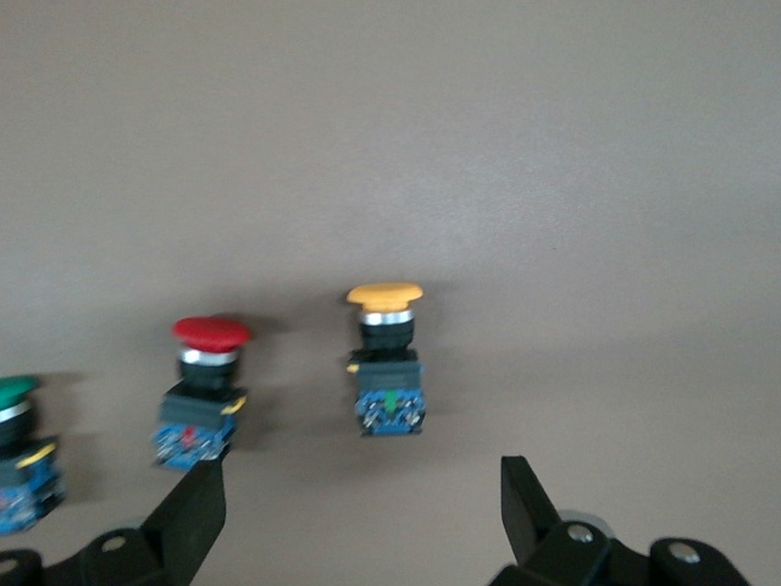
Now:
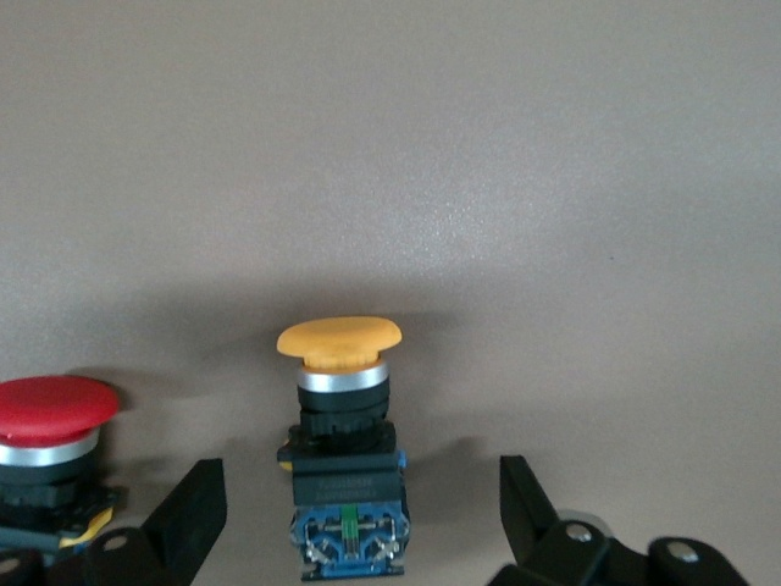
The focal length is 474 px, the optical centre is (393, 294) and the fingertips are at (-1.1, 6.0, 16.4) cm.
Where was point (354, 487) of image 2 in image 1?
[394, 380]
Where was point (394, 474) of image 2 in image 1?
[418, 374]
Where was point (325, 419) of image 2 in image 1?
[376, 340]
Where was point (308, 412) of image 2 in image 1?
[366, 336]
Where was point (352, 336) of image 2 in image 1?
[392, 292]
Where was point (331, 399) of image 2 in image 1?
[379, 329]
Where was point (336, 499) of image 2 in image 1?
[383, 386]
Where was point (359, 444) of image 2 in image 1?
[396, 355]
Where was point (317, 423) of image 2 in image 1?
[372, 342]
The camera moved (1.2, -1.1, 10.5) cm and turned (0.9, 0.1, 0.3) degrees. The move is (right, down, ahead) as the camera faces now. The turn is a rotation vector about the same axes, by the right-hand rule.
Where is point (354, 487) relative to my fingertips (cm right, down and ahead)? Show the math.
Same point in image 1: (394, 380)
Lens distortion: small
Corrected for the turn = (394, 380) rotated by (-0.9, -0.1, -0.3) degrees = (394, 388)
Parallax in y = 388 - 487 = -99 px
Pixels from centre = 388 - 294 = 94 px
Depth = (focal length * move down - pixels from centre * move ahead) / parallax = (474 * (-1.1) - 94 * 10.5) / (-99) = (-521.4 - 987) / (-99) = -1508.4 / (-99) = 15.2 cm
Right of the camera = (x - centre x) * depth / focal length = (354 - 393) * 15.2 / 474 = -1.3 cm
Down from the camera = (y - centre y) * depth / focal length = (487 - 294) * 15.2 / 474 = 6.2 cm
Offset = (right, down, depth) - fingertips = (-1.3, 6.2, 15.2) - (-1.1, 6.0, 16.4) = (-0.2, 0.2, -1.2) cm
Would the fingertips close on that exact spot? yes
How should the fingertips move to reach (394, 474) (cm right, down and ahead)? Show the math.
Same point in image 1: (418, 374)
Lens distortion: small
Corrected for the turn = (418, 374) rotated by (-0.9, -0.1, -0.3) degrees = (418, 382)
Parallax in y = 382 - 474 = -92 px
Pixels from centre = 382 - 294 = 88 px
Depth = (focal length * move down - pixels from centre * move ahead) / parallax = (474 * (-1.1) - 88 * 10.5) / (-92) = (-521.4 - 924) / (-92) = -1445.4 / (-92) = 15.7 cm
Right of the camera = (x - centre x) * depth / focal length = (394 - 393) * 15.7 / 474 = 0.0 cm
Down from the camera = (y - centre y) * depth / focal length = (474 - 294) * 15.7 / 474 = 6.0 cm
Offset = (right, down, depth) - fingertips = (0.0, 6.0, 15.7) - (-1.1, 6.0, 16.4) = (1.1, 0.0, -0.7) cm
Would the fingertips close on that exact spot? yes
